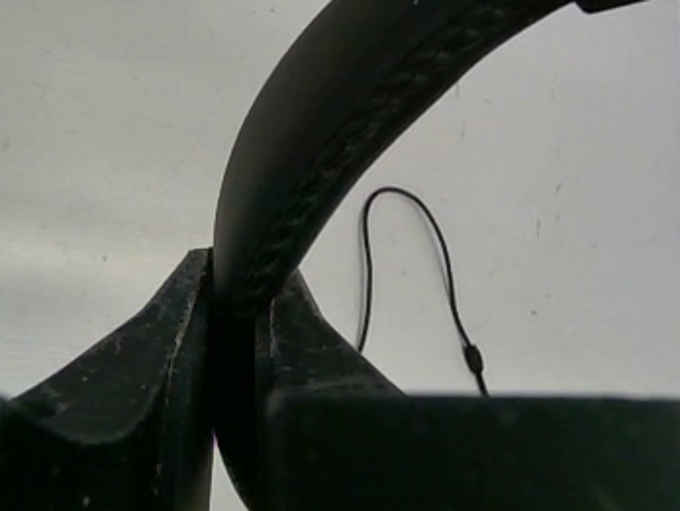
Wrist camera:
Checking: how far is the arched headband at [406, 42] from my camera right now, in millimetres?
Roughly 90 millimetres.
I want to know how far pixel [69, 34] is from the camera. I need it in millimetres.
Roughly 458 millimetres.
Are the camera and pixel [2, 247] separated by more than 960 millimetres? Write 1 for yes and 0 for no.
0
